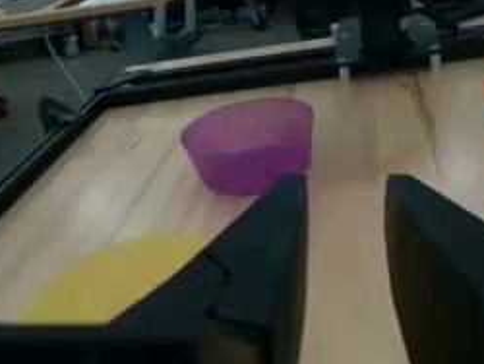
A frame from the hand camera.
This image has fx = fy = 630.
From the image, the width of the bowl near 233,144 is estimated at 0.111 meters.
Along the camera's viewing axis, the bowl near 233,144 is 0.576 meters out.
